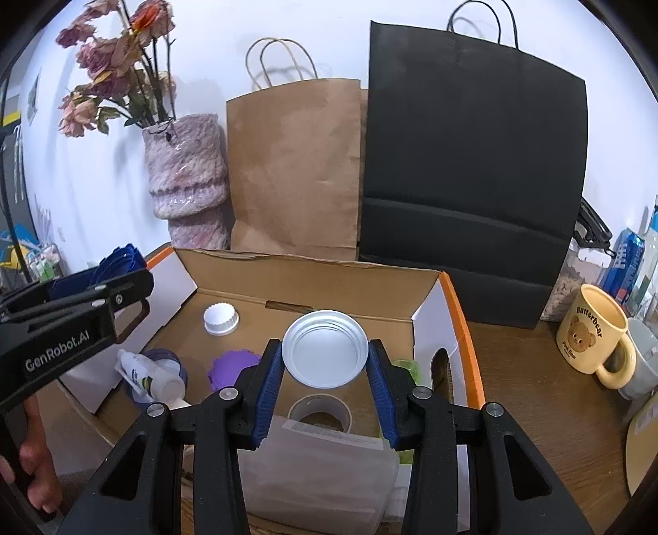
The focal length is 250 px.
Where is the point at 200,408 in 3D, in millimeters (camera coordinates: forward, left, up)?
(65, 39, -41)

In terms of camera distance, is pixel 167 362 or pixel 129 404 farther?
pixel 167 362

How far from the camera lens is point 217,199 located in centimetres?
33.6

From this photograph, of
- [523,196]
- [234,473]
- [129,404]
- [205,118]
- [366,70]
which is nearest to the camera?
[234,473]

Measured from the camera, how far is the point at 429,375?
181mm

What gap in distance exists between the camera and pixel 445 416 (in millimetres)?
62

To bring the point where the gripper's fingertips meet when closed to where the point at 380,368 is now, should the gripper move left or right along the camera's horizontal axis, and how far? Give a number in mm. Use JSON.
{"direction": "right", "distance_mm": 21}

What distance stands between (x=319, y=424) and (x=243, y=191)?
12.36 inches

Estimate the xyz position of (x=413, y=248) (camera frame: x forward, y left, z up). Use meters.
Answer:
(0.252, -0.092, 0.032)

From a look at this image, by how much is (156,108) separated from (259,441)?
0.410 metres

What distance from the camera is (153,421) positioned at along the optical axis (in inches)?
2.17

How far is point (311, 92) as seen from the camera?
24.1 centimetres

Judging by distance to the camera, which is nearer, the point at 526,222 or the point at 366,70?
the point at 526,222

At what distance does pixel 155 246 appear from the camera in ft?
1.773

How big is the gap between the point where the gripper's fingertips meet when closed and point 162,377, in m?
0.127

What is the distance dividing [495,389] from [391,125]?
27.0 cm

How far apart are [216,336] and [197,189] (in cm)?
20.6

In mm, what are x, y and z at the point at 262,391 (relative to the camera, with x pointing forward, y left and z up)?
(79, 22, -39)

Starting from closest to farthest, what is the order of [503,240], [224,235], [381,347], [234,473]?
1. [234,473]
2. [381,347]
3. [503,240]
4. [224,235]

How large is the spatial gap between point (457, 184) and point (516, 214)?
0.073 m

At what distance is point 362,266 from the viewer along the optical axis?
9.59 inches

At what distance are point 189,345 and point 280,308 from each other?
0.113 m

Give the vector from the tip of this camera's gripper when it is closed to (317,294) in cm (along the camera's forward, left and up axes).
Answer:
(14.6, 1.0, 2.0)

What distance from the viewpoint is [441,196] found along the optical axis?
8.59 inches

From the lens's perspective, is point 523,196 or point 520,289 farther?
point 520,289

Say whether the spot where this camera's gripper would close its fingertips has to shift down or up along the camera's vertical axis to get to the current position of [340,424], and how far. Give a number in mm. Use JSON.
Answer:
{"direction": "down", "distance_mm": 73}

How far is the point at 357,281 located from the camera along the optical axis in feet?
0.833
